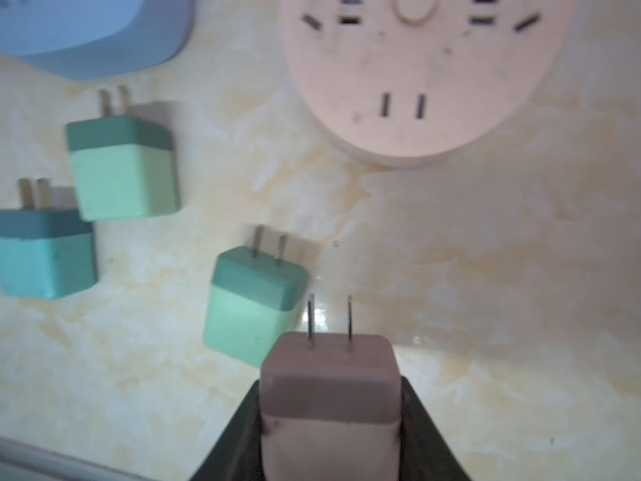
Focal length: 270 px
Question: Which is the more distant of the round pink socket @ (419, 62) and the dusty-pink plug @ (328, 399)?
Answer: Farther: the round pink socket

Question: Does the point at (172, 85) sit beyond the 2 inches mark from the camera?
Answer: yes

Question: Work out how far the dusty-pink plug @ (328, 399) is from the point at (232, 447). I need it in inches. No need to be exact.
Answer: I get 1 inch.

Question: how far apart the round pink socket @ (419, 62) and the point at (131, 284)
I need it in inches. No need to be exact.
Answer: 7 inches

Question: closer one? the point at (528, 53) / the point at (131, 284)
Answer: The nearer one is the point at (528, 53).

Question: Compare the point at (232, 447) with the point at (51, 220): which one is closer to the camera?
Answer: The point at (232, 447), by the look of it.

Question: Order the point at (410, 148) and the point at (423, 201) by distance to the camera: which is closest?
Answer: The point at (410, 148) is the nearer one.

